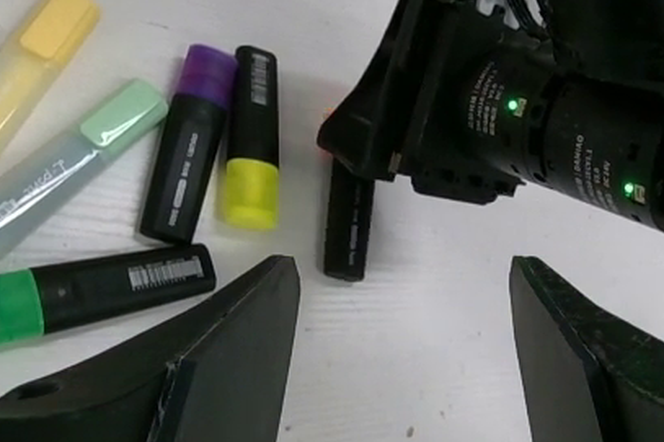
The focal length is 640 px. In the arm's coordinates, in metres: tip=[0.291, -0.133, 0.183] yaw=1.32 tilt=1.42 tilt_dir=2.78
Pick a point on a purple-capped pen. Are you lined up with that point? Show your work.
Purple-capped pen: pixel (196, 123)
Spot straight below the gripper: (174, 394)
Error right in the image ≈ -0.017 m (measured parallel to the ground, though from here the point appears right of the landing spot)
Error up in the image ≈ 0.125 m
Image right, in the arm's axes = (cos(yaw), sin(yaw)) = (cos(1.32), sin(1.32)) = (0.248, 0.969)
Image up, in the arm's axes = (-sin(yaw), cos(yaw)) = (-0.969, 0.248)
Move = error right · image right + error up · image up = -0.017 · (0.248, 0.969) + 0.125 · (-0.969, 0.248) = (-0.125, 0.015) m
Goal = tip + move = (0.291, -0.133) + (-0.125, 0.015) = (0.166, -0.118) m
Length of the move = √((-0.125)² + 0.015²) = 0.126 m
Lined up (within 0.02 m)? 0.126 ≥ 0.02, so no
